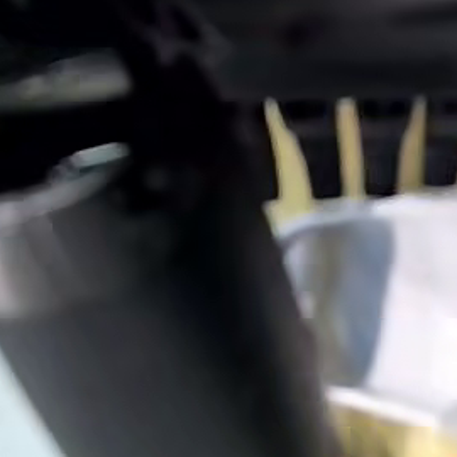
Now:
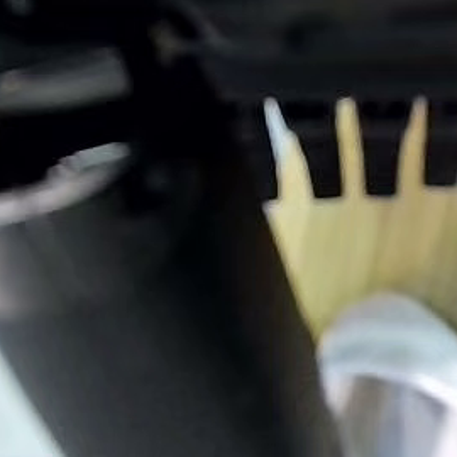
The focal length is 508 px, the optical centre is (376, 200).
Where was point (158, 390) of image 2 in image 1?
on the gripper
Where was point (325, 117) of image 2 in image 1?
on the gripper
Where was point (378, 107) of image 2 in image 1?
on the gripper
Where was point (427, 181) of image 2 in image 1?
on the gripper
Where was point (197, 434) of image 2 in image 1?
on the gripper
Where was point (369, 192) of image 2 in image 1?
on the gripper
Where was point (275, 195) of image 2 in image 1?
on the gripper
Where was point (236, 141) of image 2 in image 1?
on the gripper
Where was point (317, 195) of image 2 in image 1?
on the gripper
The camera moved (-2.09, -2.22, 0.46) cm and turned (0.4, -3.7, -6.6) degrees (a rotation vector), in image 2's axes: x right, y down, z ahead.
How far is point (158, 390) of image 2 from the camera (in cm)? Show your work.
In image 1: it moves with the camera, so can't triangulate
Depth by eye ~ 6.8 cm
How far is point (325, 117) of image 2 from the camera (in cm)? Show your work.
In image 1: it moves with the camera, so can't triangulate
Depth by eye ~ 11.1 cm
